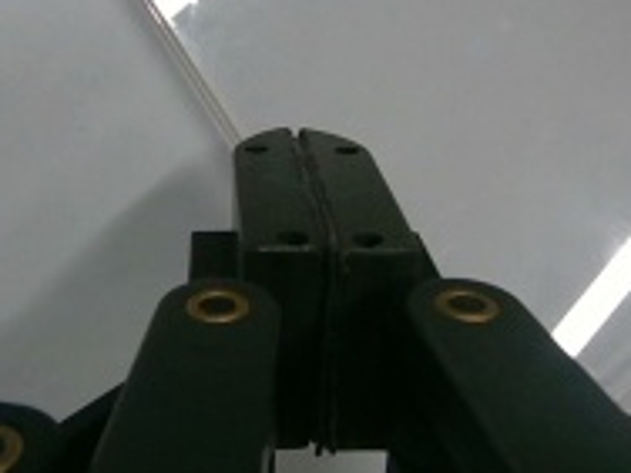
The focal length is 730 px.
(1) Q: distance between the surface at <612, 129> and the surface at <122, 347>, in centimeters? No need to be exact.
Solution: Approximately 10 centimeters.
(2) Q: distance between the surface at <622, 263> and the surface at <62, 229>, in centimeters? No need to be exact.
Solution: Approximately 9 centimeters.
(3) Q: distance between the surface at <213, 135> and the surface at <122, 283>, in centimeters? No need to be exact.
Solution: Approximately 3 centimeters.
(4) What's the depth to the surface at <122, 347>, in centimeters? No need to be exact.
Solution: Approximately 10 centimeters.
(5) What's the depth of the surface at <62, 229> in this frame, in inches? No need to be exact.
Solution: Approximately 4 inches.
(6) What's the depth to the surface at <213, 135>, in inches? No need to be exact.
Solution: Approximately 4 inches.
